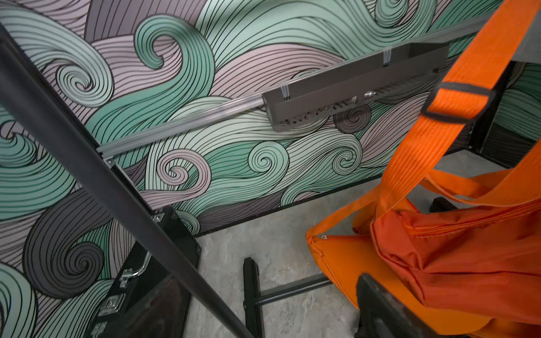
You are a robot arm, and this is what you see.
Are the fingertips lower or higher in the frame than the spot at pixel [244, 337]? In the frame, the fingertips appear higher than the spot at pixel [244, 337].
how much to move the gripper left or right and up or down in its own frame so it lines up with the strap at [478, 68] The sideways and vertical offset from the gripper's axis to the strap at [478, 68] is 17.3cm to the right and 8.9cm up.
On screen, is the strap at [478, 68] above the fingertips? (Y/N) Y.
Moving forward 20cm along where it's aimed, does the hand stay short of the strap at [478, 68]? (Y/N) N
